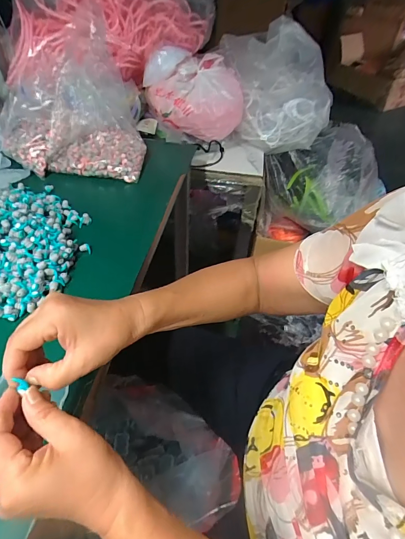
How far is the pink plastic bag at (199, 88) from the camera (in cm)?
82.0
